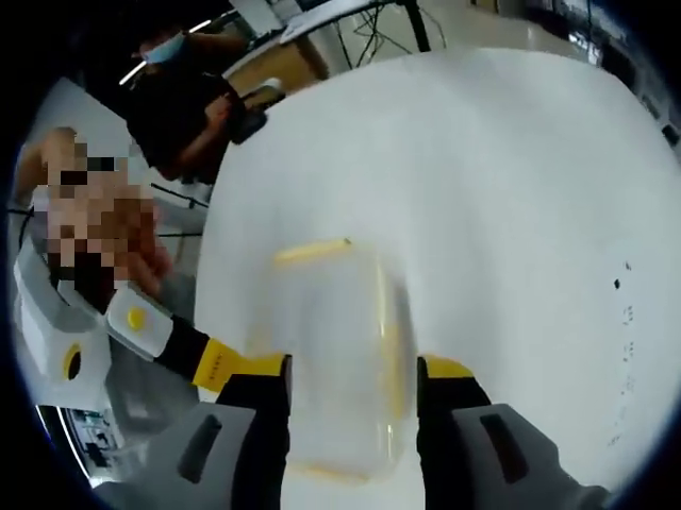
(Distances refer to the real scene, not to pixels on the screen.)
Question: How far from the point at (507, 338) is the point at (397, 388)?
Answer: 10.6 centimeters

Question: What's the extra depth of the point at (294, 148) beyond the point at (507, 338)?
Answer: 17.2 centimeters

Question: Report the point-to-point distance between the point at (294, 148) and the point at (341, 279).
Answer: 23.4 centimeters

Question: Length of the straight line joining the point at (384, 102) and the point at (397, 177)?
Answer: 15.7 centimeters

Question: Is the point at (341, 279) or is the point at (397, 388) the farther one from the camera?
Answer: The point at (341, 279)

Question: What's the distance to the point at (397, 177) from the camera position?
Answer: 23.5 centimeters

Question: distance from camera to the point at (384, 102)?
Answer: 28.3 centimeters

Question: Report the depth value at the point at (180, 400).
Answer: 25.6 centimeters

